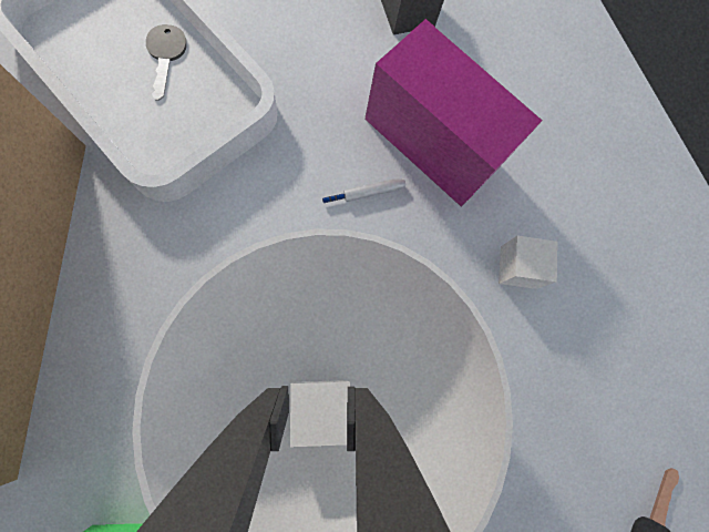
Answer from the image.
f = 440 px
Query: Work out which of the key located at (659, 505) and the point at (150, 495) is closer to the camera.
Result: The point at (150, 495), I think.
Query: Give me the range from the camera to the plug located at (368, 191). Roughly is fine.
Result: Depth: 27 centimeters.
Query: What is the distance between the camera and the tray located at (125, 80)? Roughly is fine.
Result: Around 28 centimeters.
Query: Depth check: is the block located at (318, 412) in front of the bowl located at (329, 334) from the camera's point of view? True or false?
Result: True
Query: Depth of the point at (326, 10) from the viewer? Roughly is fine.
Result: It's about 30 centimeters away.
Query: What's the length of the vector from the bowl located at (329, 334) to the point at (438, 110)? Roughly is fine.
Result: Around 13 centimeters.
